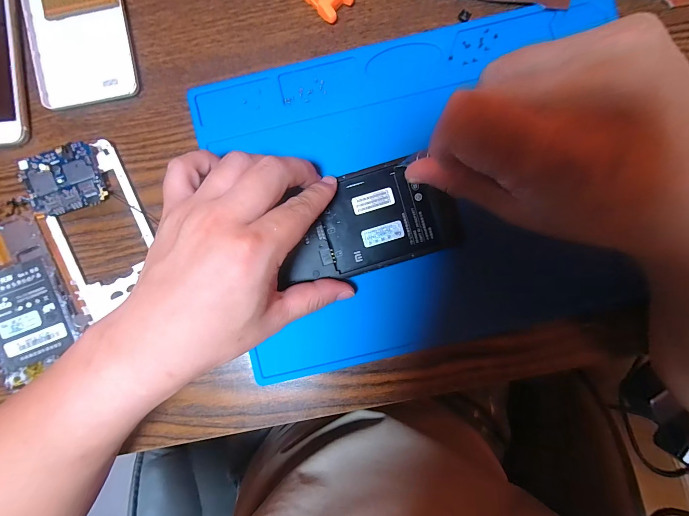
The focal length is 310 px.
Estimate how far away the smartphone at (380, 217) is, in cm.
22.5
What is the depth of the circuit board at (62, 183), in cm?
22.9
